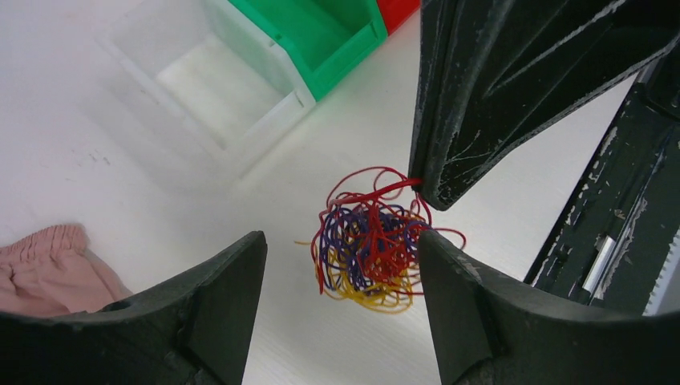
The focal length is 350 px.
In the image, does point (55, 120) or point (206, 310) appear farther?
point (55, 120)

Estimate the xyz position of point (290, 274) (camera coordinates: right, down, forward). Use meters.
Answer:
(-0.057, 0.084, 0.360)

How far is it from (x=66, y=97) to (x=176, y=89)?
0.401ft

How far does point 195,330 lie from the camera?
7.8 centimetres

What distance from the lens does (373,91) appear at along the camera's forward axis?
0.417 metres

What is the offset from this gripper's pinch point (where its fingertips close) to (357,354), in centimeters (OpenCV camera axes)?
(1.4, 14.3, 19.6)

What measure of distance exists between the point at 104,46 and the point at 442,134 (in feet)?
1.203

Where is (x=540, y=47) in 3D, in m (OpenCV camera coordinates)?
(0.050, -0.038, 0.088)

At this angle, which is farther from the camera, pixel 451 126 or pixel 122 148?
pixel 122 148

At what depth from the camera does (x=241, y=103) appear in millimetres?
403

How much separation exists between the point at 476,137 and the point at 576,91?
0.105 ft

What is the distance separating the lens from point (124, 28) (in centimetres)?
33.3

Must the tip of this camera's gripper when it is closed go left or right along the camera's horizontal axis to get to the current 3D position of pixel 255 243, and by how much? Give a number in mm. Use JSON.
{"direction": "left", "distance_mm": 31}

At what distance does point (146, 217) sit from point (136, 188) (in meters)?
0.035

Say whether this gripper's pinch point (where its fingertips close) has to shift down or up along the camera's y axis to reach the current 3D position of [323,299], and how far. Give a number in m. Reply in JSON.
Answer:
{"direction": "down", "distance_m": 0.090}

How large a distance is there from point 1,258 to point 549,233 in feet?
1.840

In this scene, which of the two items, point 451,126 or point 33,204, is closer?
point 451,126

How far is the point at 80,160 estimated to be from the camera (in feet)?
1.231

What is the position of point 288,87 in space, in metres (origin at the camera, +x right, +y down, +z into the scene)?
(-0.062, -0.114, 0.375)

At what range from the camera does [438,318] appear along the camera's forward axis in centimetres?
11.5

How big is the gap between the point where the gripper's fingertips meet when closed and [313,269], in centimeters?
22.4

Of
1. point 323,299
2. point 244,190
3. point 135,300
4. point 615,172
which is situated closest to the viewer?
point 135,300

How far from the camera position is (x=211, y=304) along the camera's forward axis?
87mm

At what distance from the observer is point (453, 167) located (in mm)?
101

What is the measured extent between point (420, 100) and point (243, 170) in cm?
31.4

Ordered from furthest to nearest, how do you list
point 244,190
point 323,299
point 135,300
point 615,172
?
point 615,172 > point 244,190 > point 323,299 > point 135,300

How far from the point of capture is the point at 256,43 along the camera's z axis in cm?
35.1
